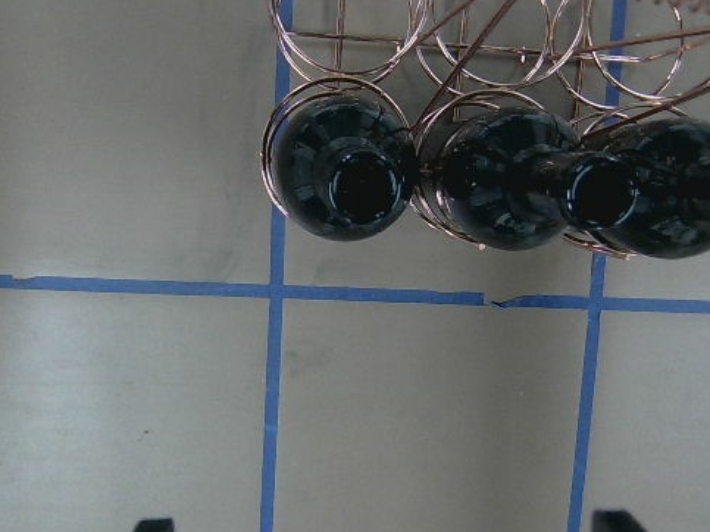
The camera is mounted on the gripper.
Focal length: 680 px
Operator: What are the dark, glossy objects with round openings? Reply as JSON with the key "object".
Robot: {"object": "bottles"}
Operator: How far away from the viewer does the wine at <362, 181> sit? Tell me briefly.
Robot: The wine at <362, 181> appears at a camera distance of 238mm.
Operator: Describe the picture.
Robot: Seen from above, three dark glass bottles sit in a copper-coloured wire rack on a pale grey surface marked with lines of blue tape.
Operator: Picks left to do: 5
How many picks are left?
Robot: There are 5 picks left to do.
